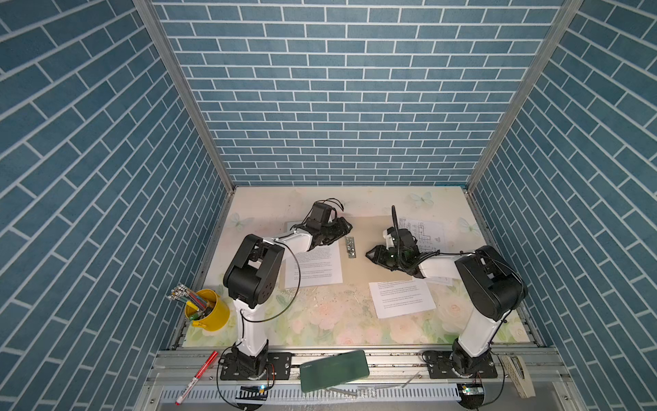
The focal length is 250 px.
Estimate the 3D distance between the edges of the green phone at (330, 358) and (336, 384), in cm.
6.8
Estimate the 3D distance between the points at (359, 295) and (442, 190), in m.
0.69
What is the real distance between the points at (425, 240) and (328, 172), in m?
0.54
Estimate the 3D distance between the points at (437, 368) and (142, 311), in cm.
86.5
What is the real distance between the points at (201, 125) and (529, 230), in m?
1.28
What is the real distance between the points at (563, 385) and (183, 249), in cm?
127.8
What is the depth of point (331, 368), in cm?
73.8
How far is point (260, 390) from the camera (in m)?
0.72
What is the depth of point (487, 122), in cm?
101.9
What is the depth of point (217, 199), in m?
1.18
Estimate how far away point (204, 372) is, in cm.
73.8
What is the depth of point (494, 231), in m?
1.10
